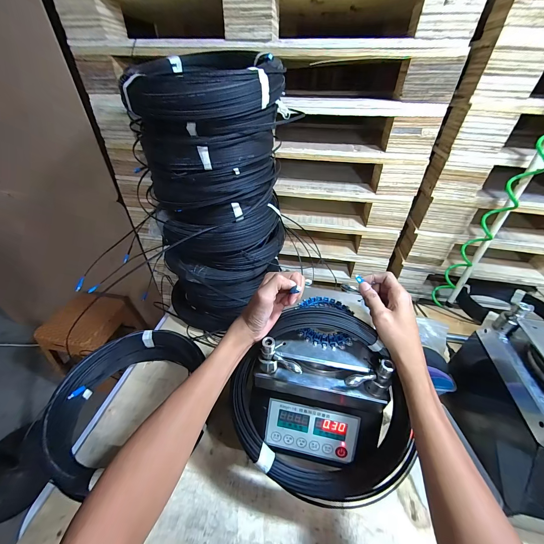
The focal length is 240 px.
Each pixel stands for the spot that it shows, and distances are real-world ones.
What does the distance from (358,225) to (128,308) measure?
1.24 metres

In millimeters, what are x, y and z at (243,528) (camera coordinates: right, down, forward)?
(-51, 447, 425)

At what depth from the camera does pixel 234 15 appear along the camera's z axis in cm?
58.3

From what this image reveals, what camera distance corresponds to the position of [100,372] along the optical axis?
0.58 metres

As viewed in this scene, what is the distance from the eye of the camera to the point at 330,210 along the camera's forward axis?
944mm

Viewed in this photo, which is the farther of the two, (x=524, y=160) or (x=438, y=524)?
(x=524, y=160)

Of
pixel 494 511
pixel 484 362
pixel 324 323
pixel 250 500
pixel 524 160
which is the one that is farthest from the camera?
pixel 524 160

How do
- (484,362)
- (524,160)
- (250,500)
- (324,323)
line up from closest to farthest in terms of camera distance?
(324,323) → (250,500) → (484,362) → (524,160)

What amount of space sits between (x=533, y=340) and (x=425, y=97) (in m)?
0.60

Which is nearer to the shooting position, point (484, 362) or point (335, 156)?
point (484, 362)

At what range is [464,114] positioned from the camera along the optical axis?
627 millimetres

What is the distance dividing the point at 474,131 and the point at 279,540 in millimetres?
987

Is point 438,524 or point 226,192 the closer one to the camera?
point 438,524

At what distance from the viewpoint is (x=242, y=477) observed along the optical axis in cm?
48.1

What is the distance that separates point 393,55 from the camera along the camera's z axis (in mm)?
575

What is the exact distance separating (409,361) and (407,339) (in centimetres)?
2.8

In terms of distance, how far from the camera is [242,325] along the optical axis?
35.3cm

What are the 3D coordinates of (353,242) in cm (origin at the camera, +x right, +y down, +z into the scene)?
(33.4, -12.1, 99.6)

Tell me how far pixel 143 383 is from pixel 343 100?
0.91 metres

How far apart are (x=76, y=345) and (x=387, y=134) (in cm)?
140.0

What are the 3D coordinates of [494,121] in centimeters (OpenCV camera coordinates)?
(55.3, -37.4, 60.6)

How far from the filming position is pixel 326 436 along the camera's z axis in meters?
0.41

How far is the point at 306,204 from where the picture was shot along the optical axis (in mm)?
942
